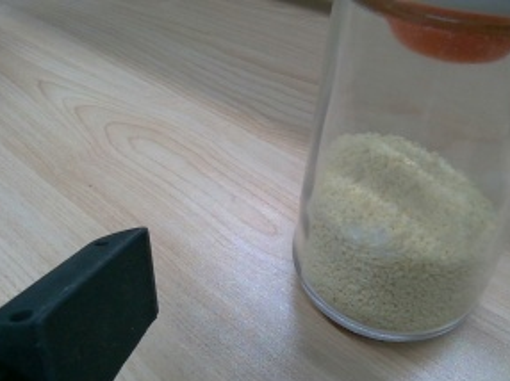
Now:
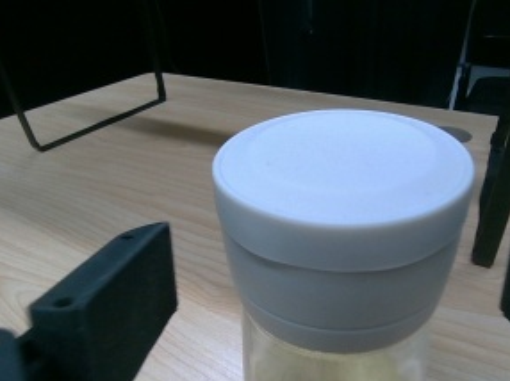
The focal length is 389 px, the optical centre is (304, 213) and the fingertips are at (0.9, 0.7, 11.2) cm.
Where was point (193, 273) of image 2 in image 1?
[245, 105]
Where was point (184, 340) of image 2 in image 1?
[231, 160]
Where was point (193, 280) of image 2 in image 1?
[245, 110]
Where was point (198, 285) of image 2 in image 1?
[250, 116]
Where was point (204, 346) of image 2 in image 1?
[251, 167]
